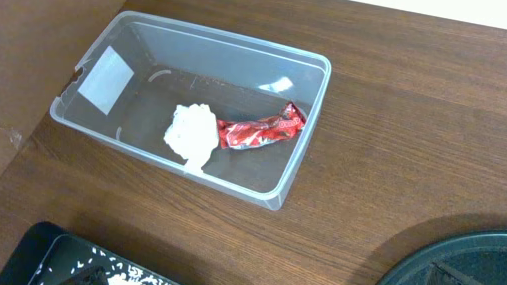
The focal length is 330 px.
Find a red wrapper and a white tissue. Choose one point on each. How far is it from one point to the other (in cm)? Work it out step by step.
Red wrapper: at (250, 134), depth ~ 43.2 cm
White tissue: at (192, 140), depth ~ 44.3 cm
Offset across the image ~ 8.0 cm
Depth offset = 44.3 - 43.2 = 1.1 cm
Distance = sqrt(offset across the image**2 + depth offset**2) = sqrt(8.0**2 + 1.1**2) = 8.1 cm
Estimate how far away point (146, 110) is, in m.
0.50
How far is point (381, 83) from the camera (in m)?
0.47
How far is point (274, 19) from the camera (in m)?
0.55
